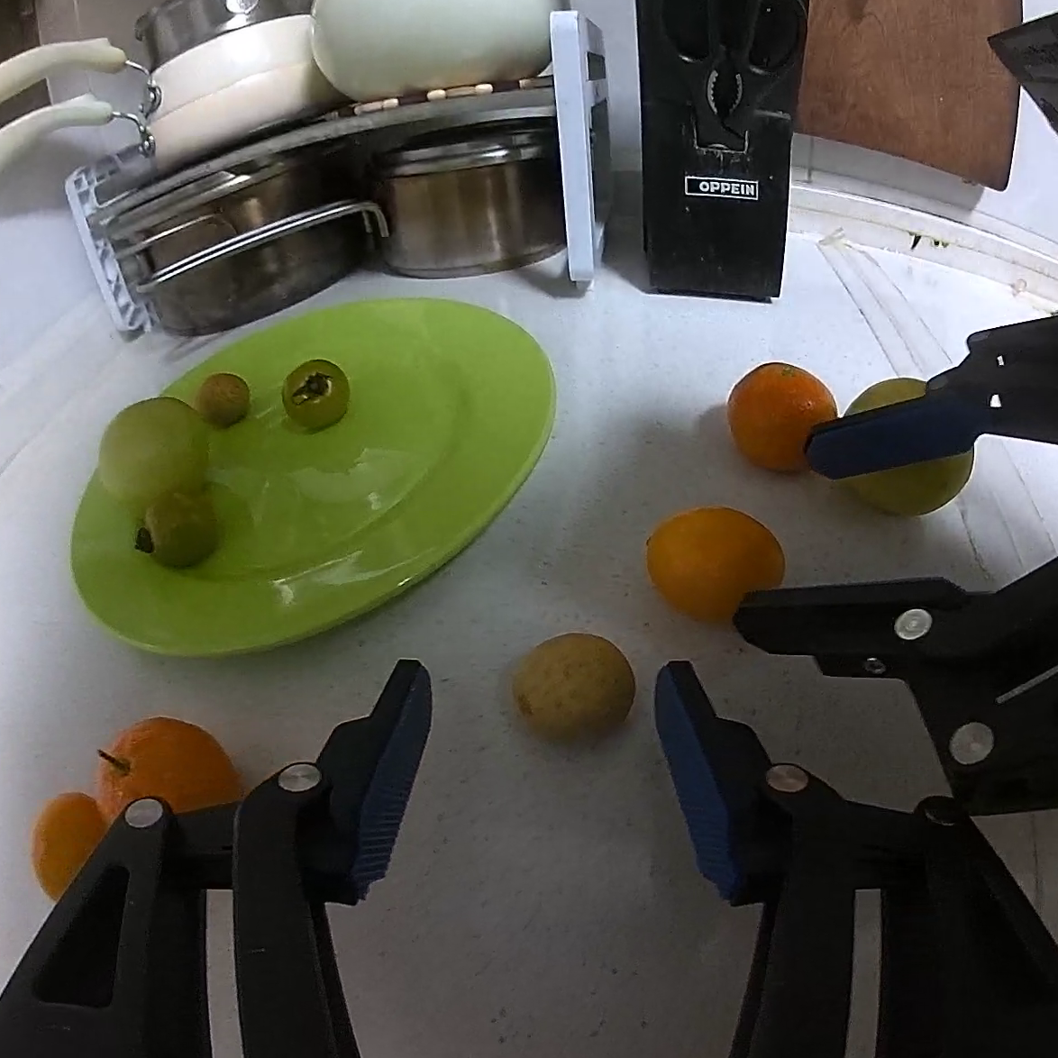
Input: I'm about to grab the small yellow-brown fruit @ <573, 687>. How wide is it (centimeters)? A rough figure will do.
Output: 3 centimeters.
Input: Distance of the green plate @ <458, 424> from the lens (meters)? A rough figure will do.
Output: 0.21 meters.
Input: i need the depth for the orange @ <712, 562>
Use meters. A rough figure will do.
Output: 0.14 meters.
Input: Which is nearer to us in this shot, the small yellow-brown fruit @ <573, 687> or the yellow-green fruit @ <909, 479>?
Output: The small yellow-brown fruit.
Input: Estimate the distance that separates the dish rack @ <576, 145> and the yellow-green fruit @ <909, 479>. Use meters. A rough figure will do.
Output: 0.22 meters.
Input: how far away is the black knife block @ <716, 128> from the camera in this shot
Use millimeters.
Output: 228 millimeters.
